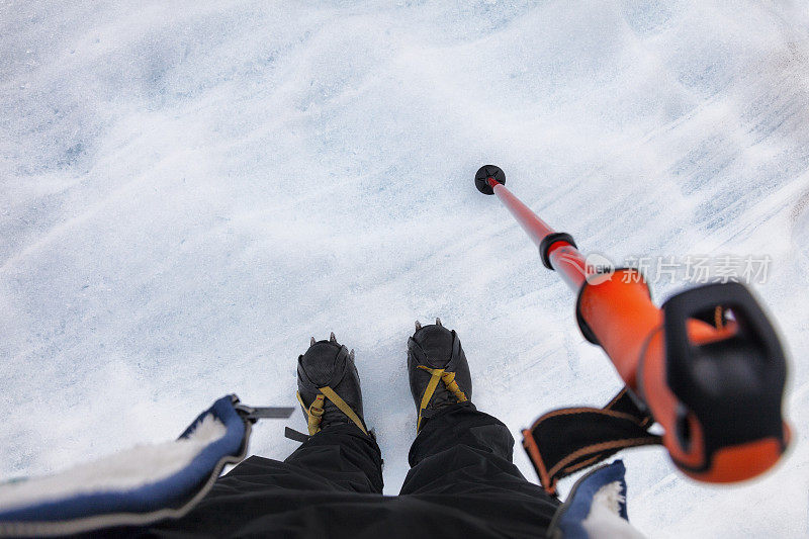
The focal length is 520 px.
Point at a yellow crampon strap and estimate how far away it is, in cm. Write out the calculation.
Location: (319, 410)
Edges: (300, 405), (359, 417)
Size in the image = √((359 - 300)² + (417 - 405)²) = 60 px
Actual size ≈ 10.9 cm
Distance = focal length × actual size / size in the image = 520 × 10.9 / 60 = 94.5 cm
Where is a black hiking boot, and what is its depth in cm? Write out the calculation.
Location: (437, 369)
Edges: (436, 319), (439, 409)
Size in the image = √((439 - 436)² + (409 - 319)²) = 90 px
Actual size ≈ 16.6 cm
Distance = focal length × actual size / size in the image = 520 × 16.6 / 90 = 95.9 cm
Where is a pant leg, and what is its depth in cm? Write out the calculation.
Location: (313, 465)
Edges: (216, 481), (380, 455)
Size in the image = √((380 - 216)² + (481 - 455)²) = 166 px
Actual size ≈ 24.5 cm
Distance = focal length × actual size / size in the image = 520 × 24.5 / 166 = 76.7 cm
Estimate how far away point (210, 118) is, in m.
1.06
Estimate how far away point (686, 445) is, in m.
0.38
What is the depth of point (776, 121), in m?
1.07
